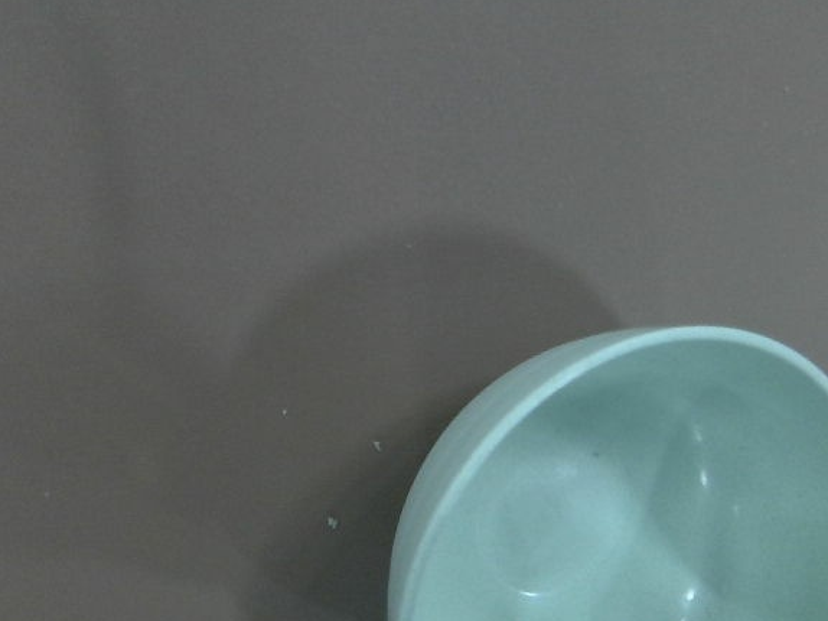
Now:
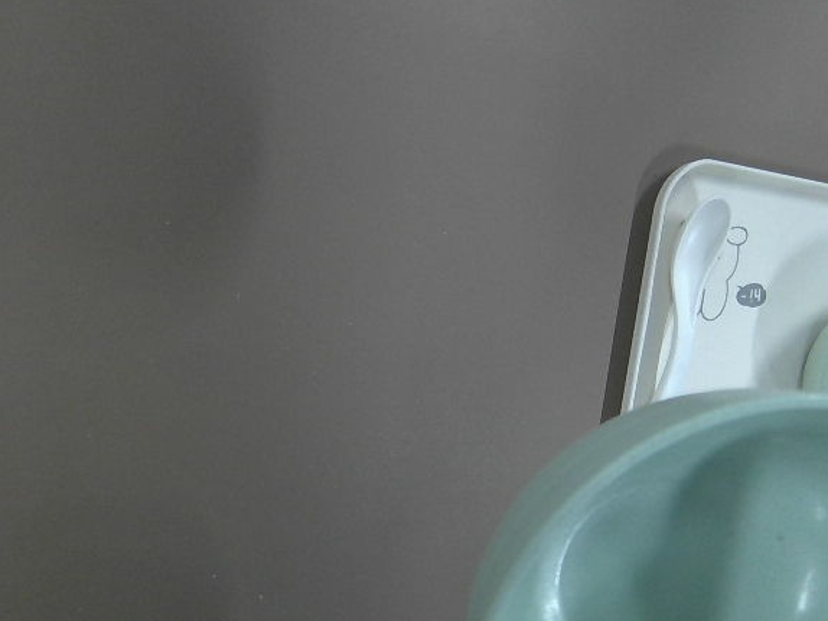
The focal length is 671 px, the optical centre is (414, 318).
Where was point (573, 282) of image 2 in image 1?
out of view
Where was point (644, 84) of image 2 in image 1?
out of view
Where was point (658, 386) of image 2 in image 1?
out of view
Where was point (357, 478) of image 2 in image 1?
[511, 211]
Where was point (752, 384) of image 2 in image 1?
out of view
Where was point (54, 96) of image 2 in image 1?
out of view
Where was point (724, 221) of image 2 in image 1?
out of view
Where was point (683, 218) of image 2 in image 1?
out of view
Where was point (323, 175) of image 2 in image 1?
out of view
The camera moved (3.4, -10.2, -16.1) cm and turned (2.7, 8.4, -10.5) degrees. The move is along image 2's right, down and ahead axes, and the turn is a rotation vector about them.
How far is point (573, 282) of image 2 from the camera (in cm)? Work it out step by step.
Match in image 1: out of view, so can't triangulate
Estimated depth ≈ 38.9 cm
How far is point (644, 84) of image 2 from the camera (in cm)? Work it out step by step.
Match in image 1: out of view, so can't triangulate
Estimated depth ≈ 38.6 cm
